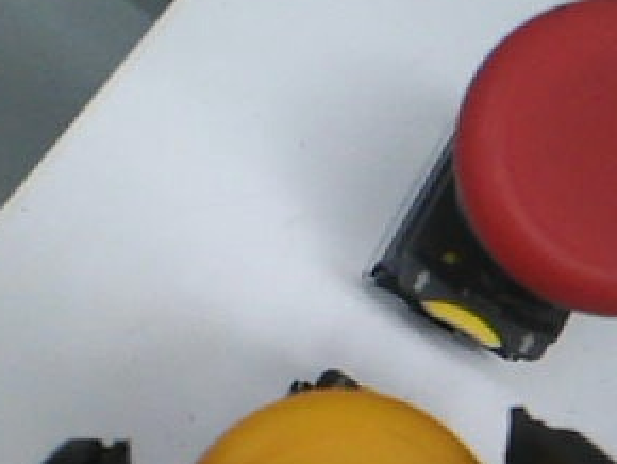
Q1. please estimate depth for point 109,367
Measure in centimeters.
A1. 18.8 centimeters

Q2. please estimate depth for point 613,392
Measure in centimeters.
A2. 19.5 centimeters

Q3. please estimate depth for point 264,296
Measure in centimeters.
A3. 19.3 centimeters

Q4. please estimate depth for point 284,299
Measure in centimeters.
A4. 19.3 centimeters

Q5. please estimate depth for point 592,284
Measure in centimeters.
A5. 12.0 centimeters

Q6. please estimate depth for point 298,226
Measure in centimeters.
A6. 19.6 centimeters

